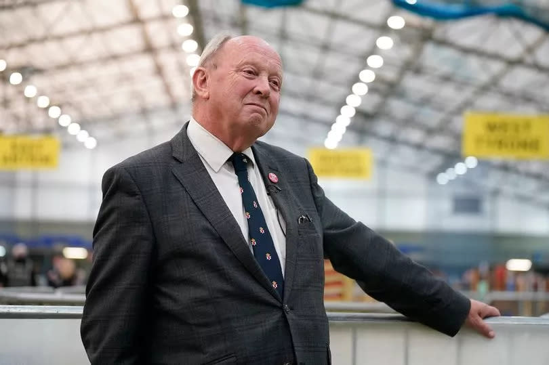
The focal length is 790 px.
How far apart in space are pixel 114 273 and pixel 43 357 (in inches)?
35.5

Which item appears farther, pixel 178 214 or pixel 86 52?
pixel 86 52

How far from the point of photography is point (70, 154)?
111 feet

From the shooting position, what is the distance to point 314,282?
219cm

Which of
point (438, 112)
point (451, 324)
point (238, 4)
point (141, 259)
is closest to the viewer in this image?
point (141, 259)

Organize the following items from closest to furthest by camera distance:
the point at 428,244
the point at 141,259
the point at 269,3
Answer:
1. the point at 141,259
2. the point at 269,3
3. the point at 428,244

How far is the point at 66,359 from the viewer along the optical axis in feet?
9.04

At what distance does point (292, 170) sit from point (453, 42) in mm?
15958

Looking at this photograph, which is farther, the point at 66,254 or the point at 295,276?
the point at 66,254

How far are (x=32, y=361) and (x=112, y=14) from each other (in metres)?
18.0

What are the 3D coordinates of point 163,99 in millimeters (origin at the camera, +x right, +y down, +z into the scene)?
(-4397, -3288, 30984)

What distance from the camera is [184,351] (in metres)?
2.02

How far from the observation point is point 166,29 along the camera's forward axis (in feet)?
73.0

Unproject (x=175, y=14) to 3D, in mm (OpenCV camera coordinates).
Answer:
(-2202, -3728, 17422)

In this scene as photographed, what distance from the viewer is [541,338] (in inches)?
109

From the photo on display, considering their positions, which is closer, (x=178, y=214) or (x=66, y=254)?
(x=178, y=214)

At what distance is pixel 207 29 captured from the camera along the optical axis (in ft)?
74.8

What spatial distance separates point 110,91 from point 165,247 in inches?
1055

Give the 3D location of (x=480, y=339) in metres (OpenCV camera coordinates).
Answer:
(0.71, 0.54, 2.72)

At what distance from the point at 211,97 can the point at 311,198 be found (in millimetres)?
450

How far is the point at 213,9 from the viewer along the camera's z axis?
21.0m

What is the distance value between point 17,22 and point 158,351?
18.0 metres

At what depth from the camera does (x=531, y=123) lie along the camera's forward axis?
13570 millimetres
